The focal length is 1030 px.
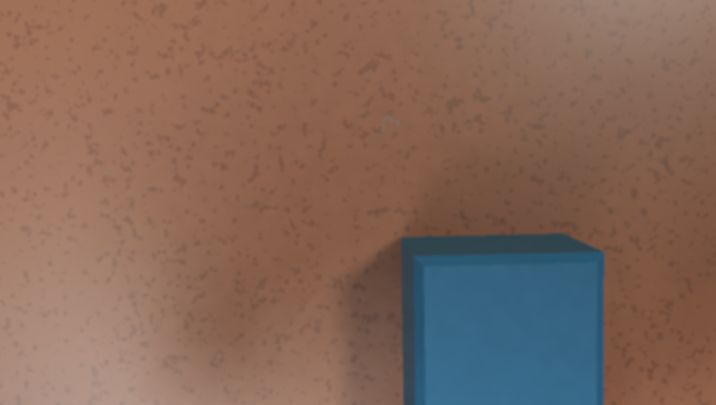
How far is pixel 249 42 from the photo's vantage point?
0.622 ft

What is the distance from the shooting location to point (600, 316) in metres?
0.164

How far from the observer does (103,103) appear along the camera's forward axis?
19.0cm

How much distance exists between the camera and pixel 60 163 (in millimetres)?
190

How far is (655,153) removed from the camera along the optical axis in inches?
7.60

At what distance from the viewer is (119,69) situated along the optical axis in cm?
18.9

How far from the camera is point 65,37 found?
18.8 cm

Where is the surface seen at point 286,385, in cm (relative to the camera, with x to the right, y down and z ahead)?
(-1.4, 3.5, 19.4)

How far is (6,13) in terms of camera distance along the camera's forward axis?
0.616ft

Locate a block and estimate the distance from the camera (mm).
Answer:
(503,384), 163 mm

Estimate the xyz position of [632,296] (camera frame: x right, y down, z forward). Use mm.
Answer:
(51, 18, 195)
